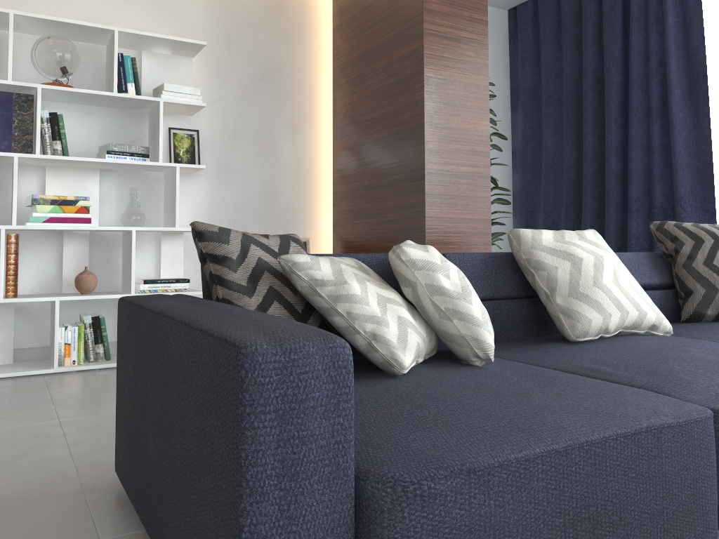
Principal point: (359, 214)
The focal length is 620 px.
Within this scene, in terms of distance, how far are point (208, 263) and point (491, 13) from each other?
413cm

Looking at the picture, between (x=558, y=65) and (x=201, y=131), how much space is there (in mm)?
2648

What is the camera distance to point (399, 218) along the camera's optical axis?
3.45 m

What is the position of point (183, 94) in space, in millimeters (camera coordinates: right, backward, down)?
(-1007, -3551, -686)

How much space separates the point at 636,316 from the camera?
6.85 ft

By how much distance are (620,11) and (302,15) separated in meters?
2.13

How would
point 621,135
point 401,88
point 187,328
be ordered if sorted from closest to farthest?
point 187,328
point 401,88
point 621,135

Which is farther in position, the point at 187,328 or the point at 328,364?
the point at 187,328

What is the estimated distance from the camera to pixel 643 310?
212 centimetres

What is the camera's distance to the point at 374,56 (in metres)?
3.73

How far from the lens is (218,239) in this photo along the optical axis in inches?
58.8

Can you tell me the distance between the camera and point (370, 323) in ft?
4.80

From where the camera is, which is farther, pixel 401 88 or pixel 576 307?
pixel 401 88

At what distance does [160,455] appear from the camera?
120 centimetres

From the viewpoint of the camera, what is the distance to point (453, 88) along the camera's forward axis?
338 centimetres

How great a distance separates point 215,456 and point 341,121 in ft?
10.9

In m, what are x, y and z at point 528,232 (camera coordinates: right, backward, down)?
(0.60, -2.21, 0.07)

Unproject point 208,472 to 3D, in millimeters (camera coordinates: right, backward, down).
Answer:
(-228, -934, 389)

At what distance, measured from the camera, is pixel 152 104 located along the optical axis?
11.5ft

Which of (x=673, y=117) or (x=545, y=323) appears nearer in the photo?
(x=545, y=323)

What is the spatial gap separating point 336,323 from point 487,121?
230 centimetres

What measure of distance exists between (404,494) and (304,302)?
77cm

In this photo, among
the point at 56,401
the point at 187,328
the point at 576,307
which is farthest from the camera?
the point at 56,401
